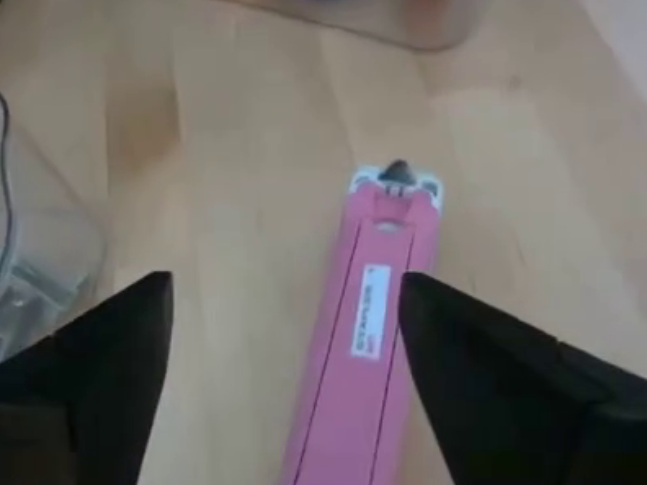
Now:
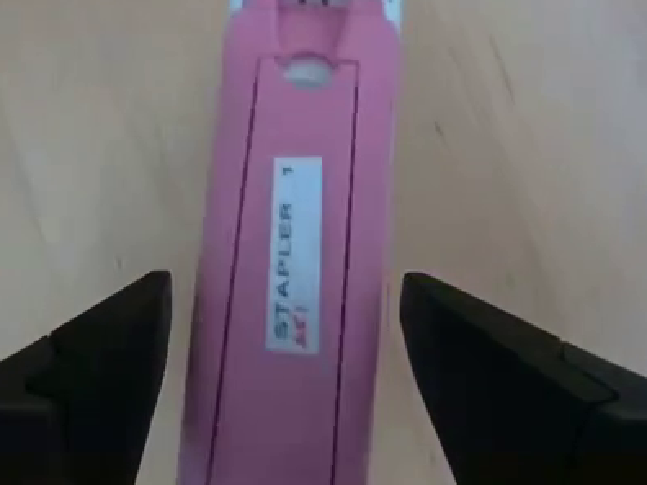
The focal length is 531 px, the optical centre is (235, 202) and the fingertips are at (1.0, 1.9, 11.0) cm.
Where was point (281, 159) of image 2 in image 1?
[368, 264]
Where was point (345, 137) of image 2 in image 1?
[404, 259]
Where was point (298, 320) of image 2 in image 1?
[369, 341]
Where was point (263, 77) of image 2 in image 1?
[363, 225]
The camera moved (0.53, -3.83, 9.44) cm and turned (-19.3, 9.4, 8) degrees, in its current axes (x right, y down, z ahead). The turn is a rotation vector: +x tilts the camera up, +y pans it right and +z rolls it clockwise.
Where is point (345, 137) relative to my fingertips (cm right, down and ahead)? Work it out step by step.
In image 1: (404, 259)
Lens distortion: small
Without the rotation = (404, 259) rotated by (19.3, -9.4, -8) degrees = (308, 61)
Shift in y = 61 - 137 = -76 px
Pixels from centre = 61 - 202 = -141 px
Depth = (focal length * move down - pixels from centre * move ahead) / shift = (531 * (-3.83) - (-141) * 9.44) / (-76) = (-2033.73 - (-1331.04)) / (-76) = -702.69 / (-76) = 9.2 cm
Right of the camera = (x - centre x) * depth / focal length = (345 - 235) * 9.2 / 531 = 1.9 cm
Down from the camera = (y - centre y) * depth / focal length = (137 - 202) * 9.2 / 531 = -1.1 cm
From the fingertips = (right, down, depth) - fingertips = (1.9, -1.1, 9.2) - (1.0, 1.9, 11.0) = (0.9, -3.0, -1.8) cm
If I closed now, would that point be between the fingertips? no
